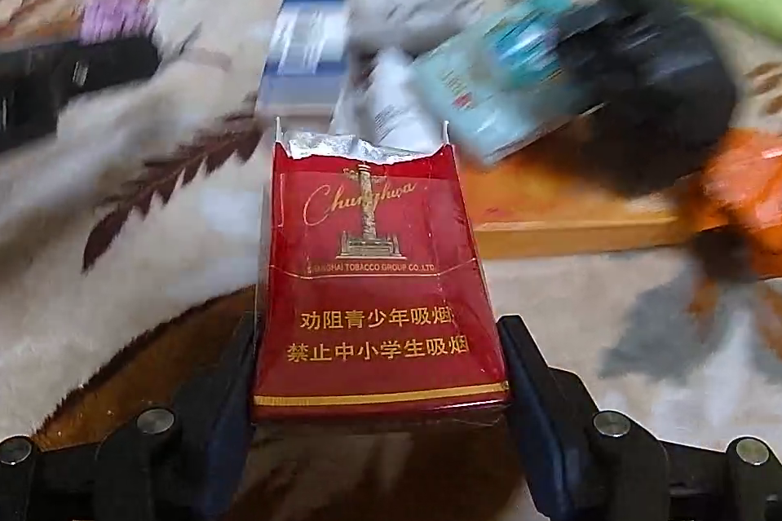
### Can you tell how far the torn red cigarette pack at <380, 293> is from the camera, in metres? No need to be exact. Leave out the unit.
0.11

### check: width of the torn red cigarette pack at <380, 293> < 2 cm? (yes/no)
no

